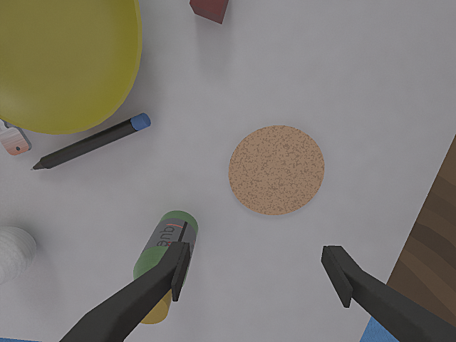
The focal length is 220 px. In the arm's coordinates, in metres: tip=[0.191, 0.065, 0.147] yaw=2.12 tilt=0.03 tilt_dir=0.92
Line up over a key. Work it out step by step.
Key: pixel (13, 139)
Spot straight below the gripper: (245, 174)
Offset right in the image ~ -0.216 m
Offset up in the image ~ 0.032 m
Image right, in the arm's axes = (cos(yaw), sin(yaw)) = (cos(2.12), sin(2.12)) = (-0.522, 0.853)
Image up, in the arm's axes = (-sin(yaw), cos(yaw)) = (-0.853, -0.522)
Move = offset right * image right + offset up * image up = -0.216 * (-0.522, 0.853) + 0.032 * (-0.853, -0.522) = (0.085, -0.201) m
New position = tip + move = (0.191, 0.065) + (0.085, -0.201) = (0.276, -0.136) m
Length of the move = sqrt(0.085**2 + (-0.201)**2) = 0.218 m
Already lined up (within 0.02 m)? 0.218 >= 0.02, so no
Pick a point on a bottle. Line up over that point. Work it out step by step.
Bottle: pixel (156, 247)
Spot straight below the gripper: (245, 174)
Offset right in the image ~ -0.072 m
Offset up in the image ~ -0.043 m
Image right, in the arm's axes = (cos(yaw), sin(yaw)) = (cos(2.12), sin(2.12)) = (-0.522, 0.853)
Image up, in the arm's axes = (-sin(yaw), cos(yaw)) = (-0.853, -0.522)
Move = offset right * image right + offset up * image up = -0.072 * (-0.522, 0.853) + (-0.043) * (-0.853, -0.522) = (0.074, -0.039) m
New position = tip + move = (0.191, 0.065) + (0.074, -0.039) = (0.265, 0.026) m
Length of the move = sqrt(0.074**2 + (-0.039)**2) = 0.084 m
Already lined up (within 0.02 m)? 0.084 >= 0.02, so no
